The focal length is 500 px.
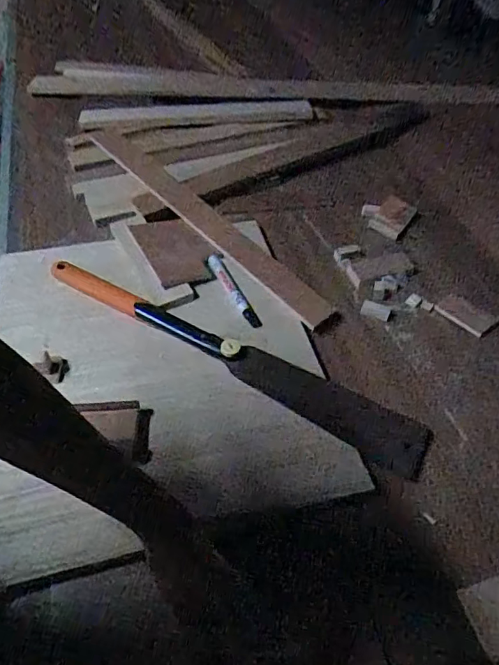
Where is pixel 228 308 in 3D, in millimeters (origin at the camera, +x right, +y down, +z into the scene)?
(-31, -34, 718)

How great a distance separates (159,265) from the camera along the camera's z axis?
78.6cm

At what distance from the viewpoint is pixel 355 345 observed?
70.5cm

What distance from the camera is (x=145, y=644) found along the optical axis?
494 millimetres

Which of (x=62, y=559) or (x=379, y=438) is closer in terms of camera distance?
(x=62, y=559)

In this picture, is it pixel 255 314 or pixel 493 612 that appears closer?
pixel 493 612

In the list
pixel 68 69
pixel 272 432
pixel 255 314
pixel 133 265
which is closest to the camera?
pixel 272 432

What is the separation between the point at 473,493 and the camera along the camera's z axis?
0.570 meters

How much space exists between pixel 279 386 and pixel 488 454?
0.865 ft

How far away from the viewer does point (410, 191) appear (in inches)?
32.21

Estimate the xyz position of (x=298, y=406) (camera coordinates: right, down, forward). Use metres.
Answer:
(0.062, 0.093, 0.629)

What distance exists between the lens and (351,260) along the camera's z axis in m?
0.816

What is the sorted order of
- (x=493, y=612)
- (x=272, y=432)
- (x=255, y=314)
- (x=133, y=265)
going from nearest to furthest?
(x=493, y=612) → (x=272, y=432) → (x=255, y=314) → (x=133, y=265)

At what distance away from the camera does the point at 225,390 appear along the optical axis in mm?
645

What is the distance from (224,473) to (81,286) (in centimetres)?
35.9

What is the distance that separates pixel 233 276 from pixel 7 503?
0.427 metres

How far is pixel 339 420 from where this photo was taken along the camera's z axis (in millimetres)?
622

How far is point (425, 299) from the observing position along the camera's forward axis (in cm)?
75.9

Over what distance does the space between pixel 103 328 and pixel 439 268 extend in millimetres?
529

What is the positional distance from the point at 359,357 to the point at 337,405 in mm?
94

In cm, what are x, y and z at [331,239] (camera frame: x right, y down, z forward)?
(15.5, -17.5, 94.6)

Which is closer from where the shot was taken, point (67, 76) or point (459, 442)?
point (459, 442)

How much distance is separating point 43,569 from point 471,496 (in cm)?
46.7
